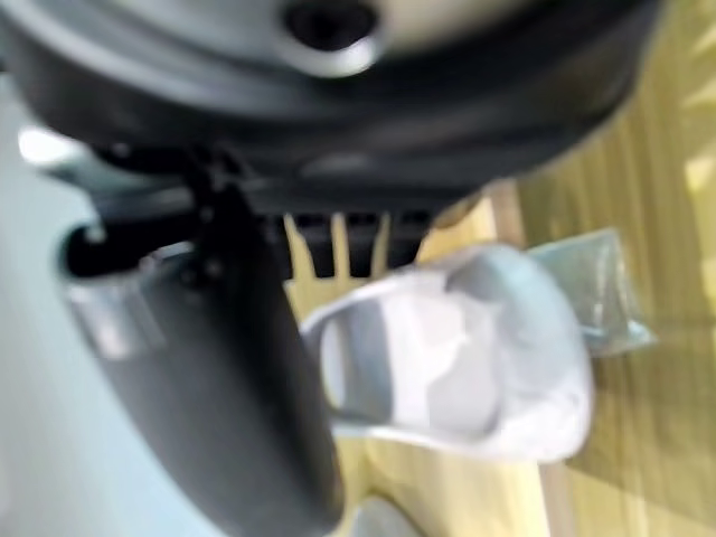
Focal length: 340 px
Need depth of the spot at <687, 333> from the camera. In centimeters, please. ~20.8 cm
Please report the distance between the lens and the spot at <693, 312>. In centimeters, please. ~20.2 cm
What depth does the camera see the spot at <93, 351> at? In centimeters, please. ~6.2 cm
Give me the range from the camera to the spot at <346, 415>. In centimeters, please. ~17.6 cm
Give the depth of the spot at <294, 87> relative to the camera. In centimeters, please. ~4.6 cm
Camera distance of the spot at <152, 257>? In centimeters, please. ~6.5 cm
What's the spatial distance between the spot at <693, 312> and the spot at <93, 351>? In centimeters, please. ~28.9 cm
